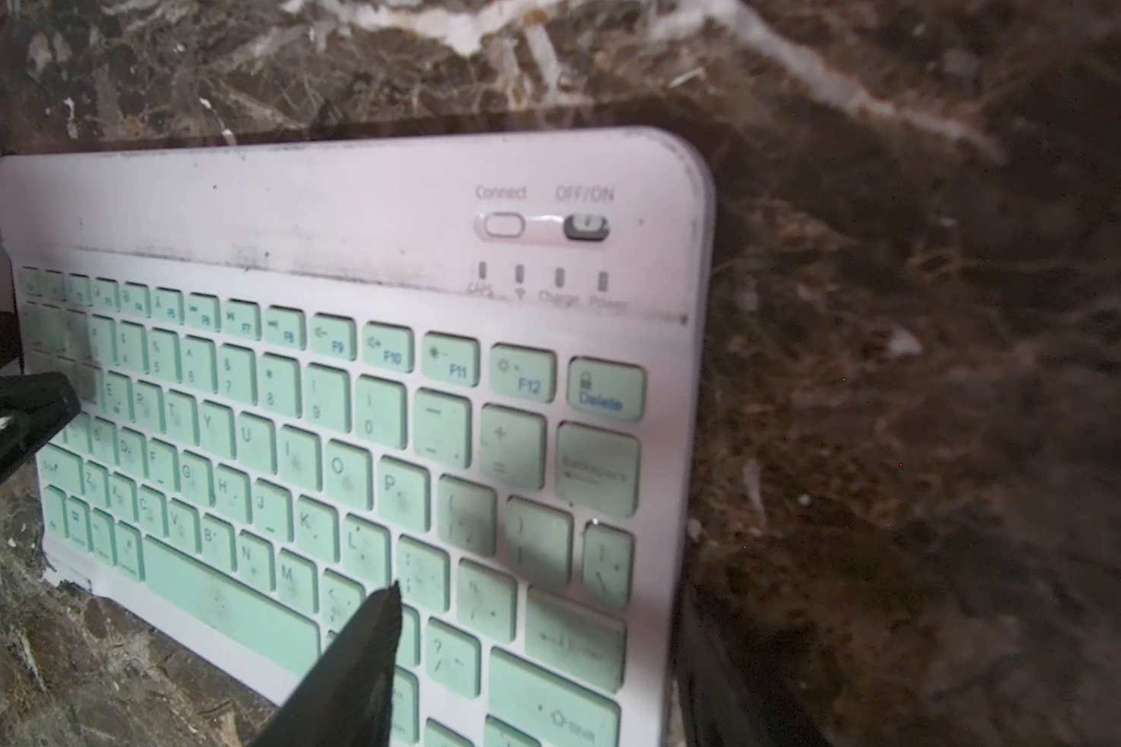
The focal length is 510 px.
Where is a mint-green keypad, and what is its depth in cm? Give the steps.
Pixel: (442, 414)
Endpoints: (442, 393), (442, 462)
Size in pixels = 462 − 393 = 69 px
True size ≈ 1.3 cm
Depth = focal length × true size ÷ size in pixels = 510 × 1.3 ÷ 69 = 9.6 cm
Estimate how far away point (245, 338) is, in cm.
12.8
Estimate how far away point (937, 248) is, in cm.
7.3
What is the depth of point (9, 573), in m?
0.237
